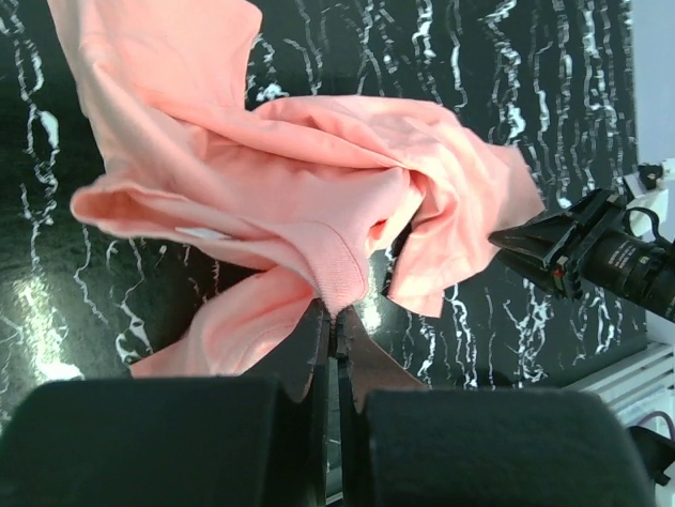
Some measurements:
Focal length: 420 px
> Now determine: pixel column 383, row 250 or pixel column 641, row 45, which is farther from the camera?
Pixel column 641, row 45
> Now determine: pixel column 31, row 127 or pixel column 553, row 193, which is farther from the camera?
Pixel column 553, row 193
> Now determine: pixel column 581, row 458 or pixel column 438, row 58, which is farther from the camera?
Pixel column 438, row 58
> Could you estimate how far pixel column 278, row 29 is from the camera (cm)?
39 centimeters
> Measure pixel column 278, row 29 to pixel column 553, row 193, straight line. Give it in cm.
41 centimeters
